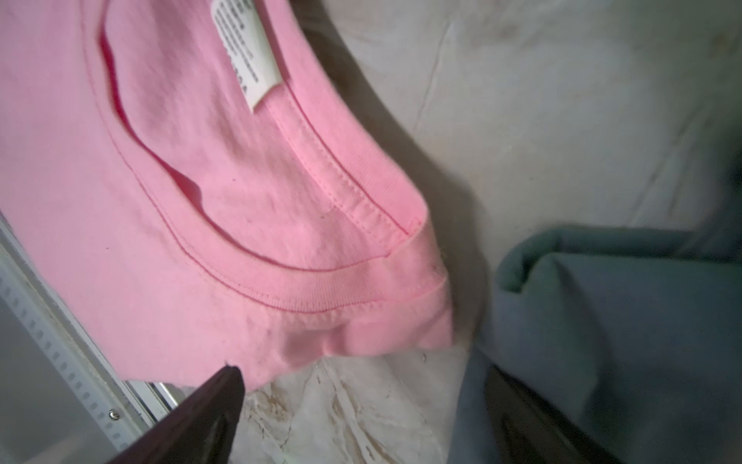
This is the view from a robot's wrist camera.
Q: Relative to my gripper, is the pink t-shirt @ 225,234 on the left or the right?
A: Left.
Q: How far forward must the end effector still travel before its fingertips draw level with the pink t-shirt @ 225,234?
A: Approximately 30 mm.
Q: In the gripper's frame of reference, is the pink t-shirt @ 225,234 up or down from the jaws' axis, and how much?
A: Up by 40 mm.
